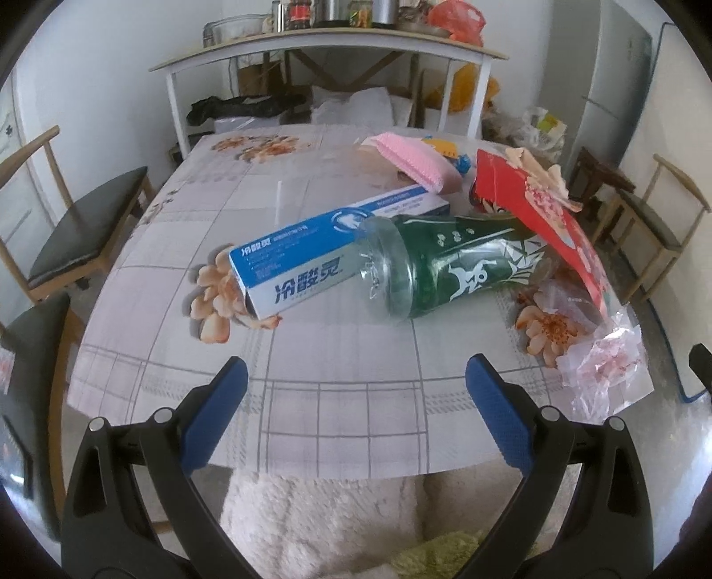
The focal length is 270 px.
the point at (503, 398) z-depth ... 0.07 m.
the point at (228, 450) z-depth ... 0.13 m.
the point at (130, 283) z-depth ... 0.21 m.
the point at (371, 420) z-depth ... 0.15 m.
the point at (198, 81) z-depth ... 1.01 m.
the point at (348, 469) z-depth ... 0.13 m.
camera depth of the point at (304, 297) ... 0.21 m.
